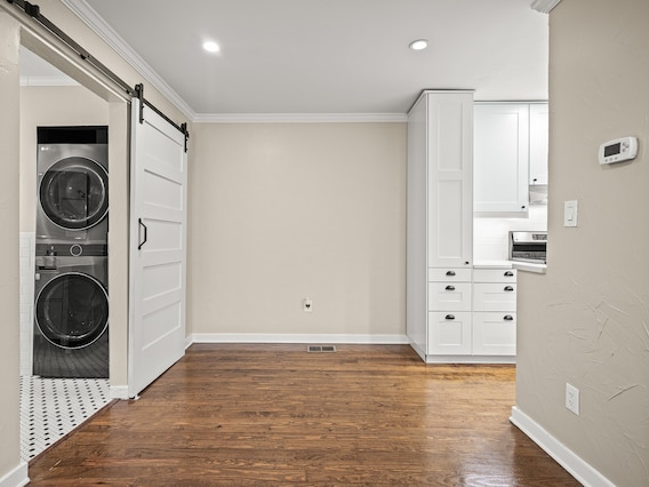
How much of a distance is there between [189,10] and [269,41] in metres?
0.56

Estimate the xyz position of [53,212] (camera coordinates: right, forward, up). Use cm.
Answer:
(-211, 295, 24)

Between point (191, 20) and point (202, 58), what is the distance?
20.3 inches

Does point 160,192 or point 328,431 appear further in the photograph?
point 160,192

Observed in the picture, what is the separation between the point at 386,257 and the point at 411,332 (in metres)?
0.81

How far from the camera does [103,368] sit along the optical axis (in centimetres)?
304

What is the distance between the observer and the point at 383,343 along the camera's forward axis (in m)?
4.22

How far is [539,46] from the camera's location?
2763 millimetres

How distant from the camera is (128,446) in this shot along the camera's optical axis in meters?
2.07

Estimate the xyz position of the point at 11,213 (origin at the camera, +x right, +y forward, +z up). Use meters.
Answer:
(-1.38, 1.67, 0.13)

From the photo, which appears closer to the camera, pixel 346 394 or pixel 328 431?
pixel 328 431

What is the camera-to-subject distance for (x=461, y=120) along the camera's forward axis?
11.6 feet

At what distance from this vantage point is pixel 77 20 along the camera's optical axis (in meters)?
2.13

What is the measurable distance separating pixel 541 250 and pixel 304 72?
2.99 meters

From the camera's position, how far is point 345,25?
2.44m

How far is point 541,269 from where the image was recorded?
7.25ft

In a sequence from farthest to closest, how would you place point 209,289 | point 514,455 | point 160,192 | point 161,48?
point 209,289 → point 160,192 → point 161,48 → point 514,455

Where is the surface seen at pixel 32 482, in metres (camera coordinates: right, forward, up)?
(-1.34, 1.73, -1.10)

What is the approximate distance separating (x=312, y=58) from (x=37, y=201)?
2.37m

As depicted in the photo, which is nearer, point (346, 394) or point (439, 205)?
point (346, 394)

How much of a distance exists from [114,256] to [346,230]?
7.66 ft

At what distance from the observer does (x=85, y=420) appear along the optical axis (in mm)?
2348

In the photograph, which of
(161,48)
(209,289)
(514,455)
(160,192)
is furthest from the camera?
(209,289)
